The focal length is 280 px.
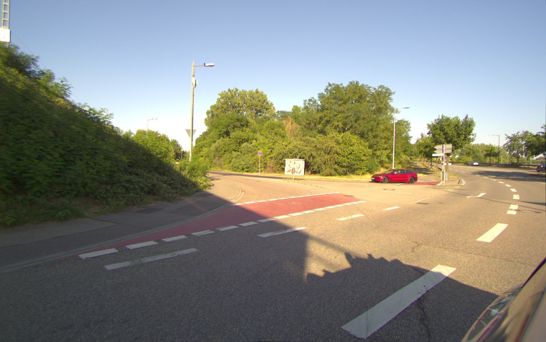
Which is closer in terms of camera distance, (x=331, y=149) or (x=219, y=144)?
(x=331, y=149)

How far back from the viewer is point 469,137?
37.4 metres

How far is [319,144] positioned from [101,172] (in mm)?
29285

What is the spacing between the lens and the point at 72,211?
7230mm

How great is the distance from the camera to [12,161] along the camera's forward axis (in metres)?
6.87

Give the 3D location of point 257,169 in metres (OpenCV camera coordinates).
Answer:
(-1.67, 0.19, 41.04)

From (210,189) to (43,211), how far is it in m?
8.32

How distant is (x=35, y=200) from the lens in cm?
695

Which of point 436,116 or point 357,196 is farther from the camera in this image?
point 436,116

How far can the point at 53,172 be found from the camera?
7557 millimetres

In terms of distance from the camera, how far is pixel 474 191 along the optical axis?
17382mm

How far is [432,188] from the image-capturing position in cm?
1918

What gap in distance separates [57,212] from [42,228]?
840 millimetres

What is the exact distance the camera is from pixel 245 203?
35.5 feet

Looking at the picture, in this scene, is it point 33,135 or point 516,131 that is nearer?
point 33,135

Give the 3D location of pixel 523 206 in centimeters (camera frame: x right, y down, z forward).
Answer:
(1026, 150, 1139)

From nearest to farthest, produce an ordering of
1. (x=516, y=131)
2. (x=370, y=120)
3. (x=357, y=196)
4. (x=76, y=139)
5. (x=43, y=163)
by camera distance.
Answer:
(x=43, y=163) → (x=76, y=139) → (x=357, y=196) → (x=370, y=120) → (x=516, y=131)

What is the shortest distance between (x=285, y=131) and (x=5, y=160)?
41037mm

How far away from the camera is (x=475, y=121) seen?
35.4 m

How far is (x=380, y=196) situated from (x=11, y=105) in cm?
1479

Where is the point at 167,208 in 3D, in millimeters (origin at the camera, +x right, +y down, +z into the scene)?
(-3335, 1278, 9225)

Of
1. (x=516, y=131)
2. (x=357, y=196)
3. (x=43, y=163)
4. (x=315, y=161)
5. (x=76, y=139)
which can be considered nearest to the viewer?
(x=43, y=163)

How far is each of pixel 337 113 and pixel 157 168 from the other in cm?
4331
